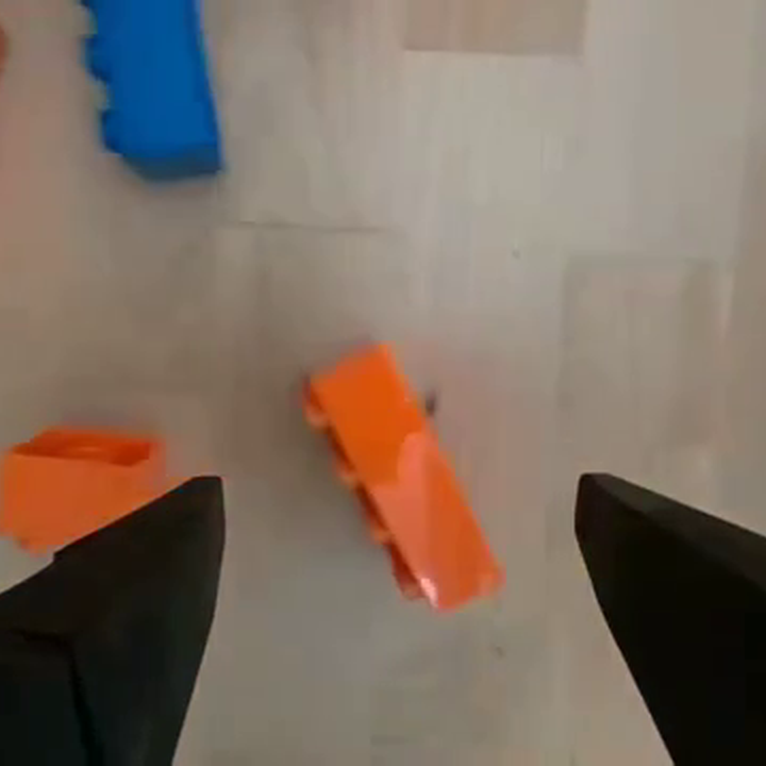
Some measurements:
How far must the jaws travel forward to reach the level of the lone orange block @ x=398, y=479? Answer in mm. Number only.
43
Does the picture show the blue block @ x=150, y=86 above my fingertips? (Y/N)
Y
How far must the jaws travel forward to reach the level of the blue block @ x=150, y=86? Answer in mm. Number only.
61
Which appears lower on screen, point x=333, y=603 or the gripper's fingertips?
point x=333, y=603
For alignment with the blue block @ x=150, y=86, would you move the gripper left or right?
left
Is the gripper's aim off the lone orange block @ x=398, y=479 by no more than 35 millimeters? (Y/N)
Y
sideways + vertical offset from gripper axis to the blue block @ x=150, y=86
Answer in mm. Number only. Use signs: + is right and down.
[-51, -64]
